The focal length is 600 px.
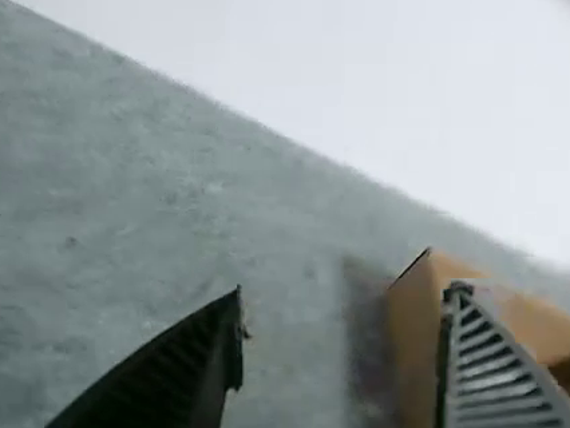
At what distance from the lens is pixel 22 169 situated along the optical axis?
0.917 feet

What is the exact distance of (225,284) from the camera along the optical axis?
30.2 cm

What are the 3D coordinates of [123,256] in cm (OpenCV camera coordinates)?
(-7.4, 1.9, 27.6)

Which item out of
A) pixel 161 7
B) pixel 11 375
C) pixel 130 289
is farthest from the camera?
pixel 161 7

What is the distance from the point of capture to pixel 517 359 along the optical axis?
9.9 centimetres

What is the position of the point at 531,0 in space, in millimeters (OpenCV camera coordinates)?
(164, -141, 404)

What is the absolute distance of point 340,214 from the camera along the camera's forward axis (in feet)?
1.390

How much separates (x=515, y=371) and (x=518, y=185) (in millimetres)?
429

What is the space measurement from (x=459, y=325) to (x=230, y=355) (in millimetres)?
44

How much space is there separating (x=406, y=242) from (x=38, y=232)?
0.891 feet

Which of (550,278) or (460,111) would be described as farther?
(550,278)

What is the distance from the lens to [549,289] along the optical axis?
0.524m

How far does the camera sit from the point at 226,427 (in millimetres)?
239

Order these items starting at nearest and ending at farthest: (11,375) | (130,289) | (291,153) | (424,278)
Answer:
(11,375) → (130,289) → (424,278) → (291,153)

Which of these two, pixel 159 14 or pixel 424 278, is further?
pixel 159 14

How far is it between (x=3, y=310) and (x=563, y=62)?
1.289ft

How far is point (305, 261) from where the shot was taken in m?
0.357

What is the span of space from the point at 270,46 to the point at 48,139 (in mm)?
171

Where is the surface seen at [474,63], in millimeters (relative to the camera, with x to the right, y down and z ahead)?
(134, -107, 430)

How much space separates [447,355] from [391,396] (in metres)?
0.217

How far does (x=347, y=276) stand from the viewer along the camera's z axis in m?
0.370

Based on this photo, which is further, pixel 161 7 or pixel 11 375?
pixel 161 7

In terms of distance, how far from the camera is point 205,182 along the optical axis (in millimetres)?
358
